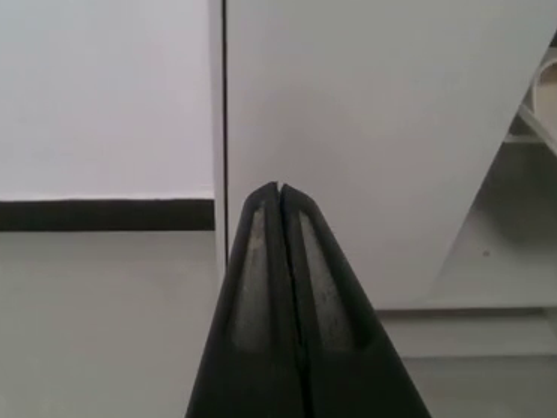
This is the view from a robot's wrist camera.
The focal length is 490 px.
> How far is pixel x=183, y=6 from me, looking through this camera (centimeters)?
Somewhere near 49.7 centimeters.
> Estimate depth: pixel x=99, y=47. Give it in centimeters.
That's 51.8 centimeters.
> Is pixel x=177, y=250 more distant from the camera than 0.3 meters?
yes
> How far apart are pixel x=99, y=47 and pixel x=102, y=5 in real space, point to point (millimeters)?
~46 millimeters
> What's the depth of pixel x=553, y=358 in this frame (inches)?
Close to 24.6 inches.
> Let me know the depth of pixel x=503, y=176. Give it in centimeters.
That's 64.3 centimeters.
